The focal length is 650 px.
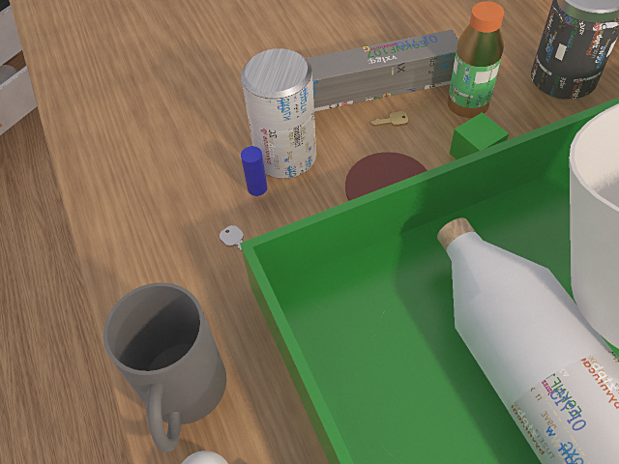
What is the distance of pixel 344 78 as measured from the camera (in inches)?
27.51

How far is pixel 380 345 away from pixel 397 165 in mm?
203

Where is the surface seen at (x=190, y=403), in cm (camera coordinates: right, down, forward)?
(-9.4, 13.4, 50.2)

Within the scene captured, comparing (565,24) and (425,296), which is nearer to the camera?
(425,296)

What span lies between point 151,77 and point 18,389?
80.6 cm

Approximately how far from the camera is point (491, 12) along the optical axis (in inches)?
24.58

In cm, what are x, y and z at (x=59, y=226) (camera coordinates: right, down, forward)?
(-58.8, -1.3, 149.5)

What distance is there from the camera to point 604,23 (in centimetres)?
63.7

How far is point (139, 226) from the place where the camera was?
65.0cm

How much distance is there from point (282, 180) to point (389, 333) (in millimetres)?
204

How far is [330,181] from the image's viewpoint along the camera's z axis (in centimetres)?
67.2

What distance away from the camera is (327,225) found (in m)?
0.562

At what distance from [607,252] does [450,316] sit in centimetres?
17.8

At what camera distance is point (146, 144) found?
71.3 centimetres

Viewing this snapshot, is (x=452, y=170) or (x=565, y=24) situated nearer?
(x=452, y=170)

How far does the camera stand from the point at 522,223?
0.627 metres
